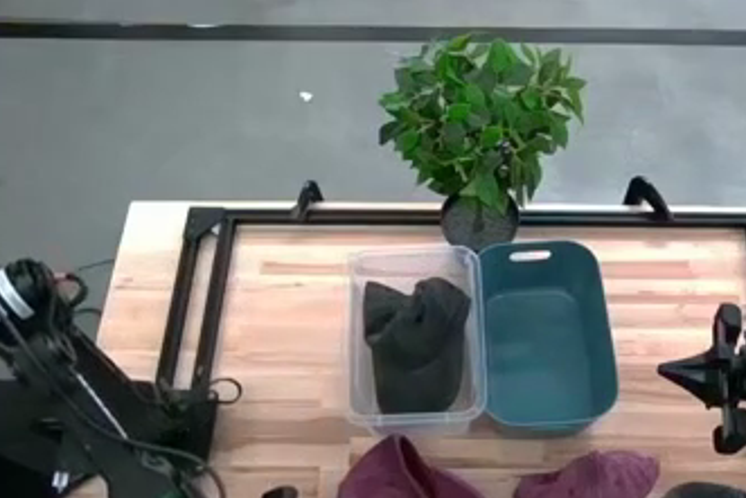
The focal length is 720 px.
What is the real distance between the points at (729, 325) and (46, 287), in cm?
76.4
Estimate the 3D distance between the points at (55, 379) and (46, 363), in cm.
1.7
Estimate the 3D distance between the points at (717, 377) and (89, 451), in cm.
68.8
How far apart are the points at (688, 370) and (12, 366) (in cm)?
72.6
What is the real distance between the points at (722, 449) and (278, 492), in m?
0.537
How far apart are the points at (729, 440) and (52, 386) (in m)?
0.715
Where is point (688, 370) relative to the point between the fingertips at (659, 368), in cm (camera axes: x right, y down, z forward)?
3.2, 0.2, -1.5
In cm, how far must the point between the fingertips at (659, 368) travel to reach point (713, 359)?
6.6
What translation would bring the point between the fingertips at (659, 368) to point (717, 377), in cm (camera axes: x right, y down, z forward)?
6.0, 0.9, -3.9
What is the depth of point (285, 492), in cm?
87.0
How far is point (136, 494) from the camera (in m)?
0.711
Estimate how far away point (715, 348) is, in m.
0.884
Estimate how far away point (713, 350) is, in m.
0.885
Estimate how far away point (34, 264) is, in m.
0.724
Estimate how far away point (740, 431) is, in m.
0.822
